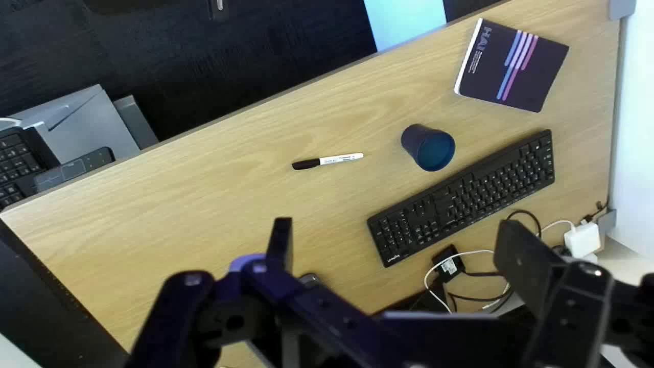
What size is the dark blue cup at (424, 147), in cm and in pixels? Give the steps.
Physical size ~ 10.0 cm
Endpoints: (401, 140), (453, 156)
Size in pixels = sqrt((453 - 401)**2 + (156 - 140)**2) = 54 px
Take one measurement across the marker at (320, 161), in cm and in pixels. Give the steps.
Physical size ~ 13.8 cm
Endpoints: (292, 166), (363, 154)
Size in pixels = sqrt((363 - 292)**2 + (166 - 154)**2) = 72 px
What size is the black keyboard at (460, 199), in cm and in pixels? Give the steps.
Physical size ~ 43.9 cm
Endpoints: (375, 243), (552, 153)
Size in pixels = sqrt((552 - 375)**2 + (243 - 153)**2) = 199 px
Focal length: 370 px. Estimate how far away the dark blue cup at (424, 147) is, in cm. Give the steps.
Distance from the camera = focal length * physical size / size in pixels = 370 * 10.0 / 54 = 68.5 cm
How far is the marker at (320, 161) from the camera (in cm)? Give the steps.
Distance from the camera = focal length * physical size / size in pixels = 370 * 13.8 / 72 = 70.9 cm
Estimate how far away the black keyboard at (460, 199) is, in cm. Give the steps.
Distance from the camera = focal length * physical size / size in pixels = 370 * 43.9 / 199 = 81.6 cm
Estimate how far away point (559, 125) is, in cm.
82.3
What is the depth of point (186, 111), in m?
1.320
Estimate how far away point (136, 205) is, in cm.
65.6
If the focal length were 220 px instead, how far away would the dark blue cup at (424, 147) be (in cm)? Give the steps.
Distance from the camera = focal length * physical size / size in pixels = 220 * 10.0 / 54 = 40.7 cm
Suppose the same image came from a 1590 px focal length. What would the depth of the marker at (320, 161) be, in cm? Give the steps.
Distance from the camera = focal length * physical size / size in pixels = 1590 * 13.8 / 72 = 304.8 cm
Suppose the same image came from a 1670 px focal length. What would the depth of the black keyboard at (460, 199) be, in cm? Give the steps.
Distance from the camera = focal length * physical size / size in pixels = 1670 * 43.9 / 199 = 368.4 cm
